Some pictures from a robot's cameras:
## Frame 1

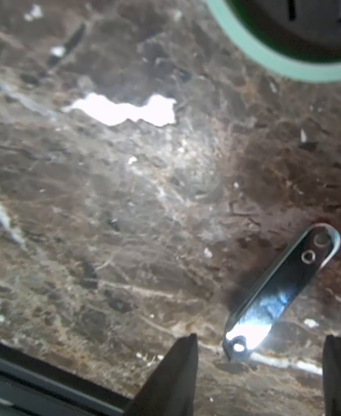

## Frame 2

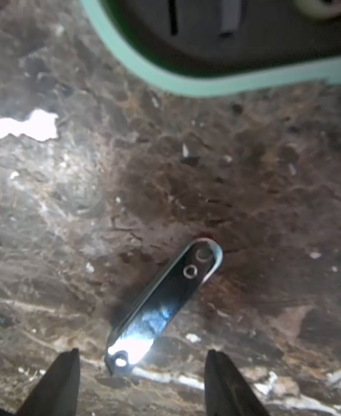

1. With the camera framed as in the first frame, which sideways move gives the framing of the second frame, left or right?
Right.
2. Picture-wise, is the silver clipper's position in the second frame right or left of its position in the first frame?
Left.
